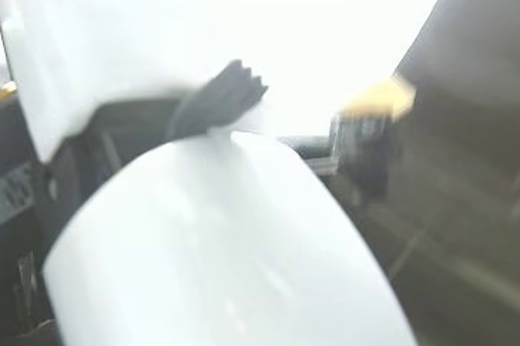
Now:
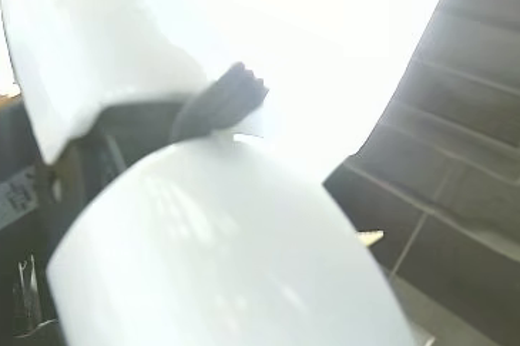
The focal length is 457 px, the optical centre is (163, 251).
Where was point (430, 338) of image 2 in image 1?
out of view
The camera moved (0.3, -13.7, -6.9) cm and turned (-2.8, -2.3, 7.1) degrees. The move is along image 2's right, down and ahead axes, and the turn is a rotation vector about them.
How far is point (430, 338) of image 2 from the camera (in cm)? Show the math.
Match in image 1: out of view, so can't triangulate
Depth ≈ 263.7 cm
